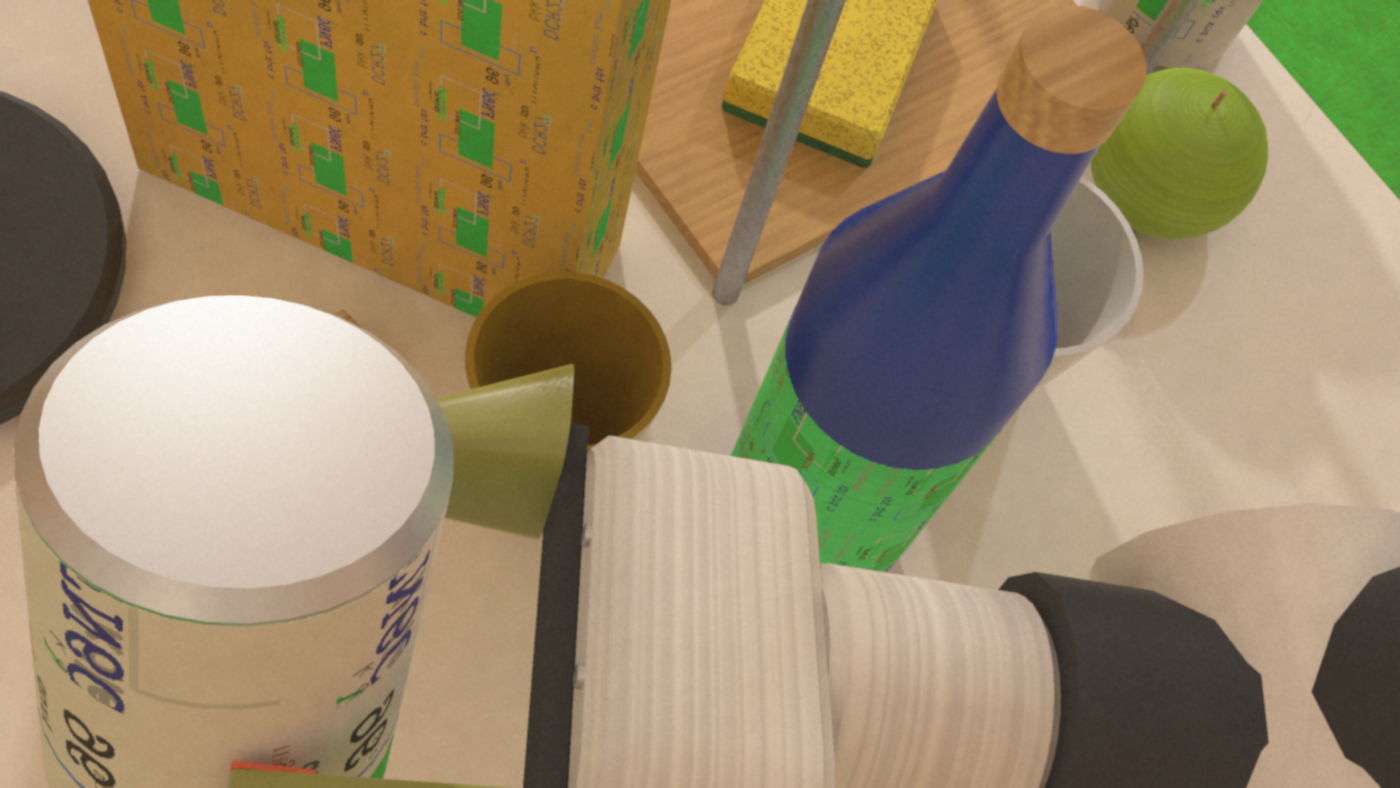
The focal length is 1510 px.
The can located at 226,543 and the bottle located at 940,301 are 22 cm apart.
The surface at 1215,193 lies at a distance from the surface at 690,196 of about 23 cm.
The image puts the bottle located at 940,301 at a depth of 40 cm.
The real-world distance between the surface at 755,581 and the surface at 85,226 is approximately 40 cm.
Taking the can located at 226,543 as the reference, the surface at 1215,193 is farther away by 41 cm.
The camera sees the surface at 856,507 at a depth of 49 cm.
